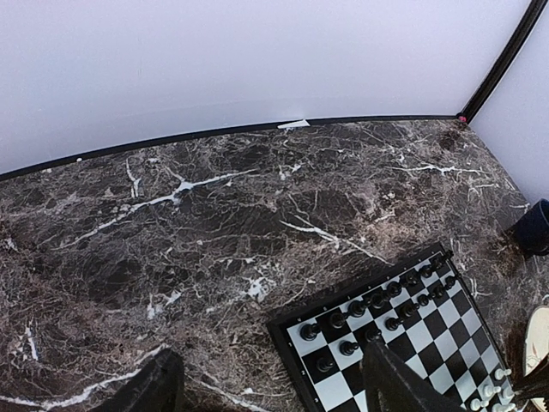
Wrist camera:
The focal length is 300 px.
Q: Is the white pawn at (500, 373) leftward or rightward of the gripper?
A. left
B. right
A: B
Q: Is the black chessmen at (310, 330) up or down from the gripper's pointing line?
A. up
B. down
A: B
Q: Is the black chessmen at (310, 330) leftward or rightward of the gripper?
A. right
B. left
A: A
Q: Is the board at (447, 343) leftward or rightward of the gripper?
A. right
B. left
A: A
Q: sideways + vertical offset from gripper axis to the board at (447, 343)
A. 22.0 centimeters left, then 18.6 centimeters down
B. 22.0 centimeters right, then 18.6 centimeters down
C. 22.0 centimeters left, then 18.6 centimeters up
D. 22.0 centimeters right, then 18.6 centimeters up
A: B
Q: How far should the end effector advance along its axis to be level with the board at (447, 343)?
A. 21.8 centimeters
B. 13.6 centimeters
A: B
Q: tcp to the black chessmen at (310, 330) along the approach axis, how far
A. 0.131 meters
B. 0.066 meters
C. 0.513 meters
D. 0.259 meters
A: A
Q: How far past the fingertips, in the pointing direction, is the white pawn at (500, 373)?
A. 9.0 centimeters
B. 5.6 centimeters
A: A
